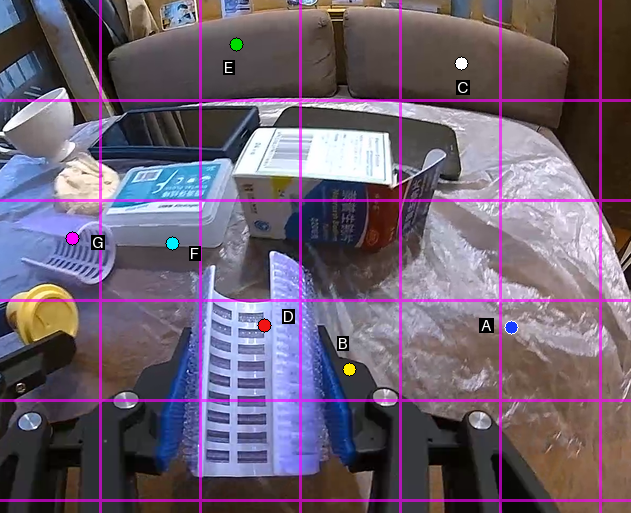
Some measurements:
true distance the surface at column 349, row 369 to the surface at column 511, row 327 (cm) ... 10.4
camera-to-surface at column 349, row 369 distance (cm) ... 9.3
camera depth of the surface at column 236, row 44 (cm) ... 98.6
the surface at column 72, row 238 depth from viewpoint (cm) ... 14.2
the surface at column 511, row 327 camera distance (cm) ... 14.3
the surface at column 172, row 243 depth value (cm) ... 18.2
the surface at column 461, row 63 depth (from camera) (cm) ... 95.4
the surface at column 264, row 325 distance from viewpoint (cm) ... 9.9
